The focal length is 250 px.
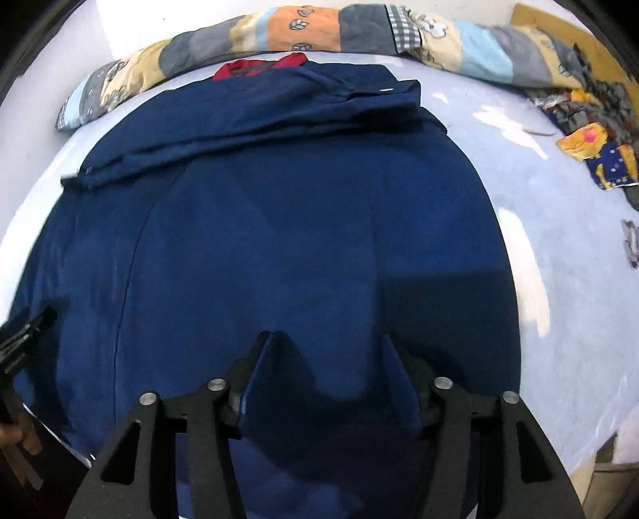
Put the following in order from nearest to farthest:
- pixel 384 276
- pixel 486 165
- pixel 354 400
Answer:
1. pixel 354 400
2. pixel 384 276
3. pixel 486 165

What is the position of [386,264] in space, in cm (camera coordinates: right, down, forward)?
(3.5, -0.5, 13.2)

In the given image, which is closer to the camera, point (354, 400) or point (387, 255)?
point (354, 400)

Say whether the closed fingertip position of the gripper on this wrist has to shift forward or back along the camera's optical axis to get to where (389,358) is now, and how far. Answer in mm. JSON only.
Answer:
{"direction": "back", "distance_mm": 30}

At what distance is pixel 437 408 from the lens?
66 millimetres

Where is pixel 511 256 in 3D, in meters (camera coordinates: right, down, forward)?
(0.138, -0.012, 0.142)

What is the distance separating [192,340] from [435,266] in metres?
0.145

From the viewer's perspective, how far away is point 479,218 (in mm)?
137

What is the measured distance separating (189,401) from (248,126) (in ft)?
0.722

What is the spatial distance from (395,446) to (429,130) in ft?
0.772

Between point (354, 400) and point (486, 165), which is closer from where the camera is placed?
point (354, 400)

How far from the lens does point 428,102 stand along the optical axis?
9.87 inches

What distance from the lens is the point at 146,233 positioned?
0.152 m

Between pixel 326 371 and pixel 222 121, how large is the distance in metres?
0.246

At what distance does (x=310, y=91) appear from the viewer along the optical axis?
8.04 inches

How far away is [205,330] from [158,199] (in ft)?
0.420

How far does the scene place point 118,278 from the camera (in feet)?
0.449

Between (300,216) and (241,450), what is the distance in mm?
141

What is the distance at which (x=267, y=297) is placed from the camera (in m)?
0.130

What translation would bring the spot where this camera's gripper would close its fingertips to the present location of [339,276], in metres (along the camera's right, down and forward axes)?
(0.007, -0.035, 0.002)

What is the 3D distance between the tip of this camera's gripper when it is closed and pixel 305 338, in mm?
14

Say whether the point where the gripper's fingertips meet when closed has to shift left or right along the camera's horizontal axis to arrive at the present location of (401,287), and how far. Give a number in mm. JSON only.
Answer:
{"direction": "right", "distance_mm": 40}

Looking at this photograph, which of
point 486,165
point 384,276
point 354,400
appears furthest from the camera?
point 486,165

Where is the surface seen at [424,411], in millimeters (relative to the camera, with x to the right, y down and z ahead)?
(32, 44, 64)

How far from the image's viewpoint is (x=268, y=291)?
0.431ft

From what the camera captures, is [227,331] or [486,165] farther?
[486,165]

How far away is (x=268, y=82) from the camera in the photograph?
8.45 inches
